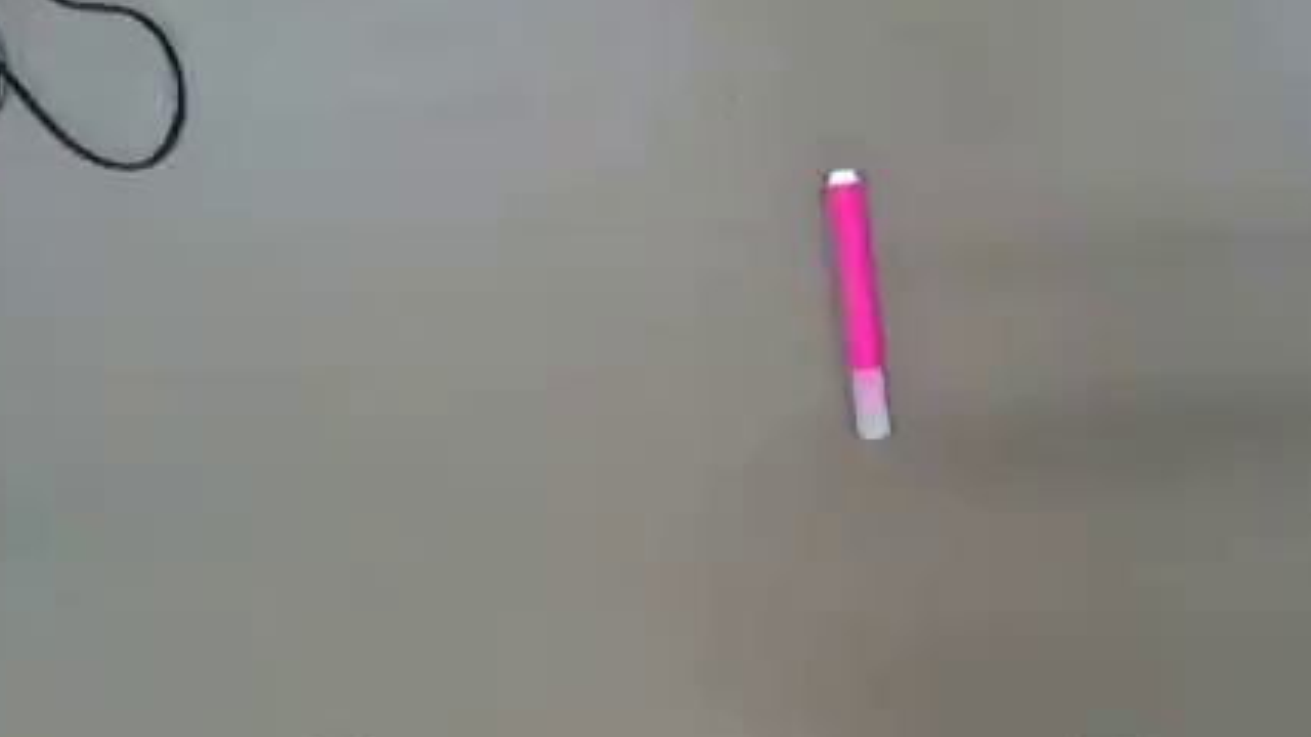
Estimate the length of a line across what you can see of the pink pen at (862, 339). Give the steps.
Real size ≈ 13.5 cm
Edges: (843, 169), (874, 440)
Size in the image = √((874 - 843)² + (440 - 169)²) = 273 px
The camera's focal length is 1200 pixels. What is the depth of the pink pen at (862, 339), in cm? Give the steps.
Depth = focal length · real size / size in the image = 1200 · 13.5 / 273 = 59.3 cm
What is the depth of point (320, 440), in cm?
60.4
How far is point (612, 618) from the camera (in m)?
0.625
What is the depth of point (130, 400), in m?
0.599
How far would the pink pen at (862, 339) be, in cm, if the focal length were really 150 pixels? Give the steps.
Depth = focal length · real size / size in the image = 150 · 13.5 / 273 = 7.4 cm
